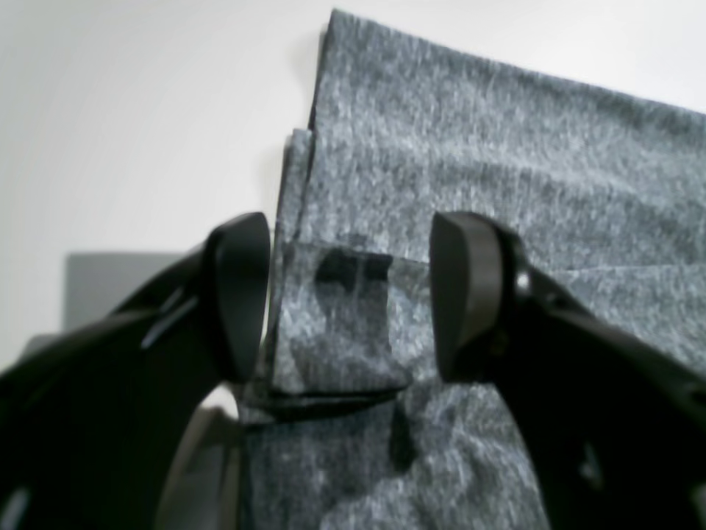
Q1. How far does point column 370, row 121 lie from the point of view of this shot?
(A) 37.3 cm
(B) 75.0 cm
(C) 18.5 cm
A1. (C) 18.5 cm

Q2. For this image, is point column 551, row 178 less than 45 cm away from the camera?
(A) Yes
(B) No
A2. (A) Yes

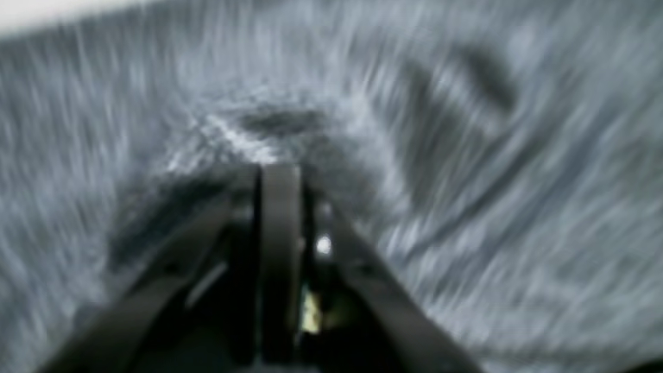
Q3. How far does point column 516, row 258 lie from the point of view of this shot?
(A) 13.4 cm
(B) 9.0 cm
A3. (A) 13.4 cm

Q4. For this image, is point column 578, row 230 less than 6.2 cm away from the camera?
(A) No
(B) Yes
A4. (A) No

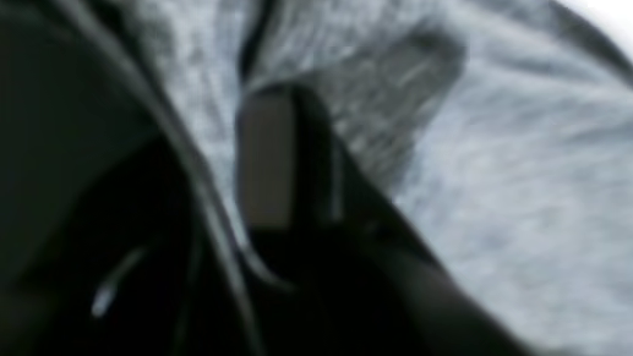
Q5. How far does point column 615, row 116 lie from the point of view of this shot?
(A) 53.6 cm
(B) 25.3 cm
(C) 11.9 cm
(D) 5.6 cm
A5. (B) 25.3 cm

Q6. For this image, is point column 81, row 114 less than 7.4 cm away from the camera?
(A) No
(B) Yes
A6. (A) No

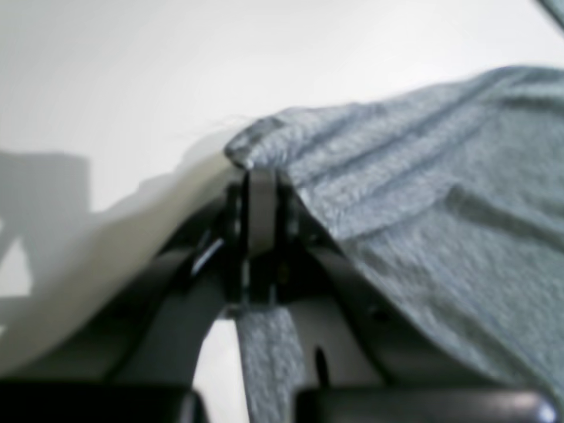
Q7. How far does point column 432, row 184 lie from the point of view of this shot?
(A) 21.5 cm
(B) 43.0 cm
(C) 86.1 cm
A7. (A) 21.5 cm

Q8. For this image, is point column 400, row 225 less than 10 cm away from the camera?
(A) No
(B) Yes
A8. (A) No

